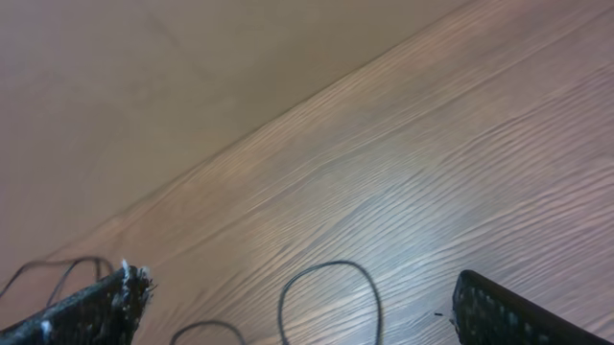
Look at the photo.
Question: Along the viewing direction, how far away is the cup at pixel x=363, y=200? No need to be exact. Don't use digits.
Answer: not in frame

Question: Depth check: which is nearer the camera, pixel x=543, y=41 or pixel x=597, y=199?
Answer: pixel x=597, y=199

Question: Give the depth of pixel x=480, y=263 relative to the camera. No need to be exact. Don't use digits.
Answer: forty-five centimetres

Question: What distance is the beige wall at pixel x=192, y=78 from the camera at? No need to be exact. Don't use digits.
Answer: fifty-one centimetres

